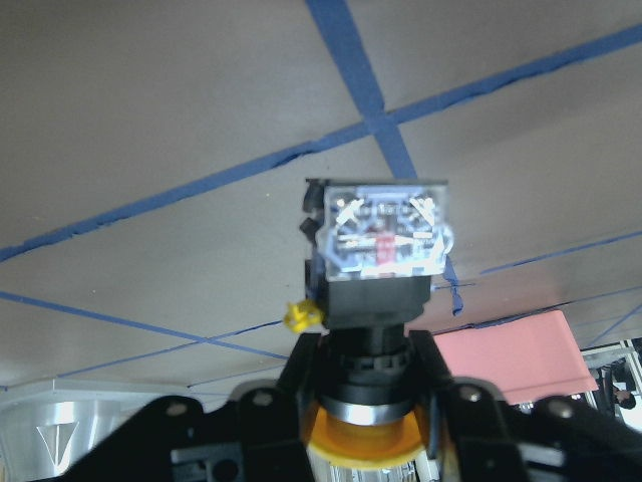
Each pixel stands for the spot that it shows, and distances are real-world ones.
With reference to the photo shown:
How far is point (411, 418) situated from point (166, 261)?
0.178m

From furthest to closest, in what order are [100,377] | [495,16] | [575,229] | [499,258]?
[100,377]
[499,258]
[575,229]
[495,16]

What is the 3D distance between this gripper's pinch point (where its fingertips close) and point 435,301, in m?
0.307

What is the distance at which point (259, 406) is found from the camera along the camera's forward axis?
106 millimetres

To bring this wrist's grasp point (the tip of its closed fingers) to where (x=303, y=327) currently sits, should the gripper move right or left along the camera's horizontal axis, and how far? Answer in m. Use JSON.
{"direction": "left", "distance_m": 0.018}

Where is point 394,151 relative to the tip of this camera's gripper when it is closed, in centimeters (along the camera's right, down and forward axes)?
(1.6, -7.6, 4.0)

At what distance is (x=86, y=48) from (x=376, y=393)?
0.122 m

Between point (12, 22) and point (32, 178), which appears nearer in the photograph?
point (12, 22)

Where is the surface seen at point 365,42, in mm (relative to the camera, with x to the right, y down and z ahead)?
(11, -60, 142)

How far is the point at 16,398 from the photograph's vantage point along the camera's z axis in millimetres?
483

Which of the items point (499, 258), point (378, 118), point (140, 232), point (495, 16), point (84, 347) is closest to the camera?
point (495, 16)

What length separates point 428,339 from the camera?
0.144m

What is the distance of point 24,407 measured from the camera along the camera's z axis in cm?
51.1

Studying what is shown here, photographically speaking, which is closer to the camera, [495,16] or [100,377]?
[495,16]

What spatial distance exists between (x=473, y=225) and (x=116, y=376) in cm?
42.6

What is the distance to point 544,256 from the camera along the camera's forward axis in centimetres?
37.2

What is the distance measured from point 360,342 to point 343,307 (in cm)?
1.3

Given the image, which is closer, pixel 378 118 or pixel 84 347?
pixel 378 118

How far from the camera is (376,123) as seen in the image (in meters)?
0.179

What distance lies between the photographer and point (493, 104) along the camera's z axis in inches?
7.09

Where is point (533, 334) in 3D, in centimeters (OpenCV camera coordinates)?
(25.5, 11.9, 58.6)

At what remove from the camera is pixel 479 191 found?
24.8 cm

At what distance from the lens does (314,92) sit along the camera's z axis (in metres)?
0.158

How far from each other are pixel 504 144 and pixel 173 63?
0.467 ft

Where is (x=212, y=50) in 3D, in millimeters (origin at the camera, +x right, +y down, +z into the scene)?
(-34, -55, 136)

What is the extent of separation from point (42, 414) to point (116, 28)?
54.0 cm

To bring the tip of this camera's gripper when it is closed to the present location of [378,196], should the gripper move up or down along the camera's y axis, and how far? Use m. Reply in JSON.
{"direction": "up", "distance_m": 0.049}
